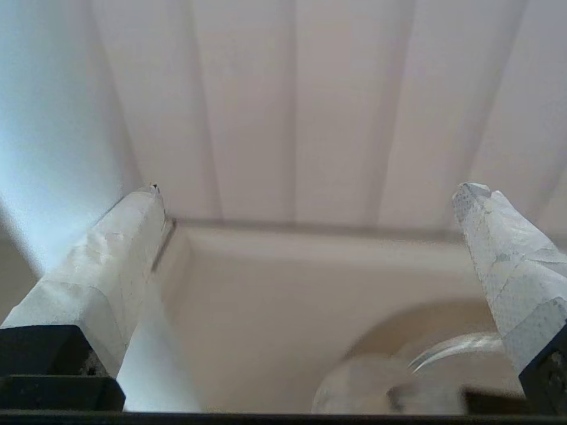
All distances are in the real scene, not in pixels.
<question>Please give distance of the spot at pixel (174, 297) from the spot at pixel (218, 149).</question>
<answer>15.3 cm</answer>
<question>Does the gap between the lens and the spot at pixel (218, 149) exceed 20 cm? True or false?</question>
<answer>true</answer>
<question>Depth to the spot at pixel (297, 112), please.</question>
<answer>35.2 cm</answer>
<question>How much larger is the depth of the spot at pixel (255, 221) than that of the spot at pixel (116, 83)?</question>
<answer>6.7 cm</answer>
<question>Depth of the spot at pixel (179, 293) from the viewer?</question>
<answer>37.6 cm</answer>
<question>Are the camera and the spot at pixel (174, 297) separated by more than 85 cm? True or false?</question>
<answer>false</answer>
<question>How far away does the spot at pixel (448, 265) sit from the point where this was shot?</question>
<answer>39.1 cm</answer>
